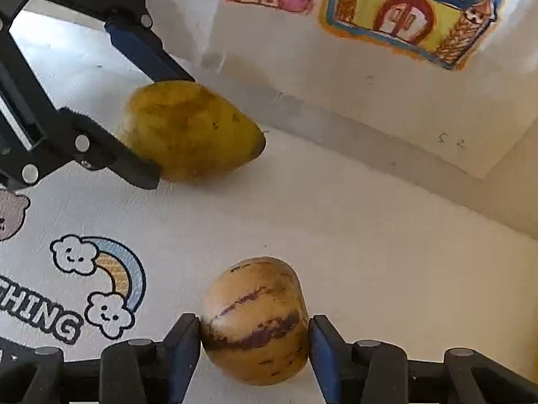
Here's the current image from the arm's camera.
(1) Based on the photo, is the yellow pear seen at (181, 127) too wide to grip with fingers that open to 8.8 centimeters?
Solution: no
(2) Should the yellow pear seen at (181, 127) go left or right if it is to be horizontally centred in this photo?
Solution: right
